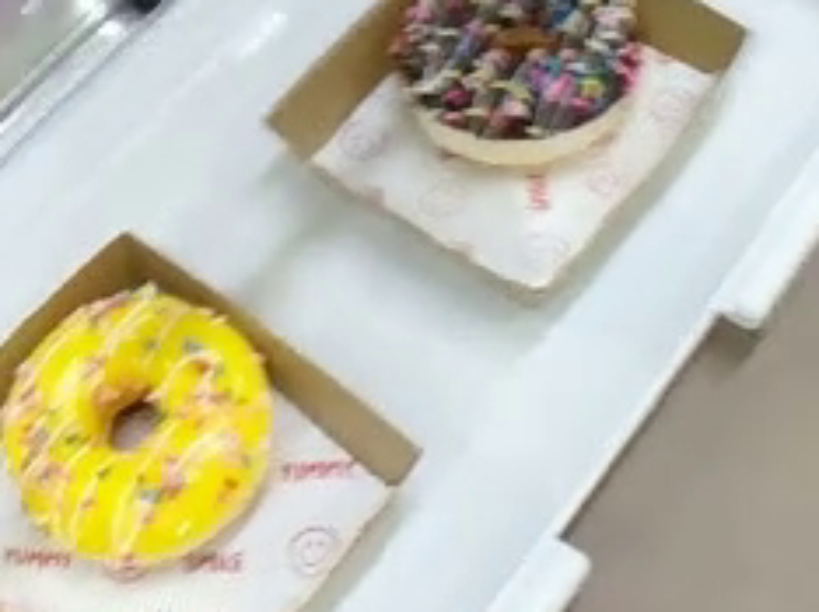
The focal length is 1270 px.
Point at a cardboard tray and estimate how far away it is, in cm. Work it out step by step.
Location: (680, 22)
Edges: (376, 8), (659, 176)
Span in the image = √((659 − 376)² + (176 − 8)²) = 329 px
Actual span ≈ 12.9 cm
Distance = focal length × actual span ÷ span in the image = 1270 × 12.9 ÷ 329 = 49.8 cm
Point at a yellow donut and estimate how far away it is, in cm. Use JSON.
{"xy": [134, 505], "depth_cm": 39.0}
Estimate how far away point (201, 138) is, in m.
0.498
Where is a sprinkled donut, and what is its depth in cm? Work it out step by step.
Location: (516, 57)
Edges: (393, 61), (638, 61)
Span in the image = 638 − 393 = 245 px
Actual span ≈ 9.2 cm
Distance = focal length × actual span ÷ span in the image = 1270 × 9.2 ÷ 245 = 47.7 cm
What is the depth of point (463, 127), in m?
0.459
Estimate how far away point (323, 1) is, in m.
0.531
